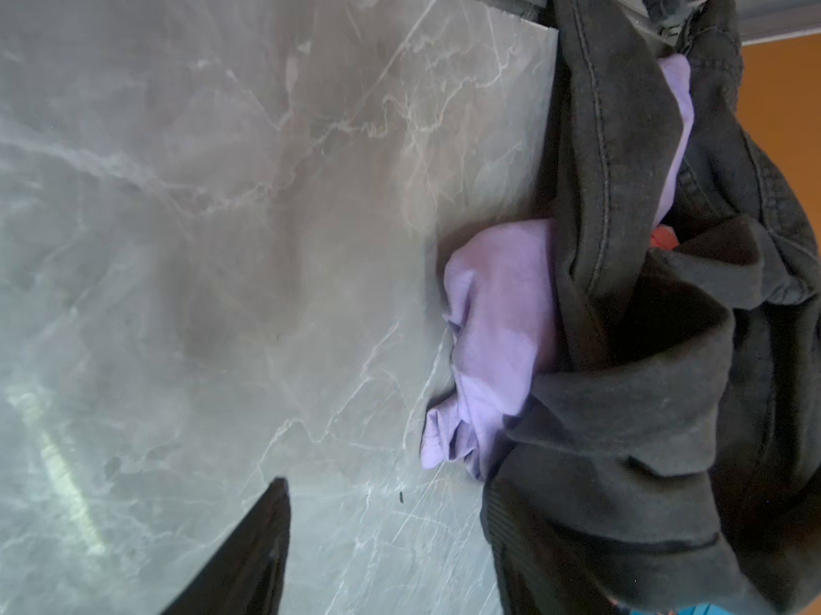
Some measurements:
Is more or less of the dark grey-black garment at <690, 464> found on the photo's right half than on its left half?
More.
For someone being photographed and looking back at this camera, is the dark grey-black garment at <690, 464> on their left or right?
Left.
